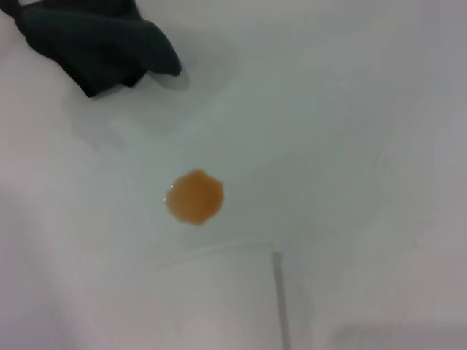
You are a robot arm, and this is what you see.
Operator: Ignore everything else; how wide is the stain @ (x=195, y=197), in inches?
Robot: 1.5 in
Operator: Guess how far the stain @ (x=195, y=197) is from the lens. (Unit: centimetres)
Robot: 31.1 cm
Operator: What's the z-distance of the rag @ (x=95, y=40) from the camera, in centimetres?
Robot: 32.8 cm
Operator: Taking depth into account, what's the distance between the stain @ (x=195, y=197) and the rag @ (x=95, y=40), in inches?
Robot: 5.4 in
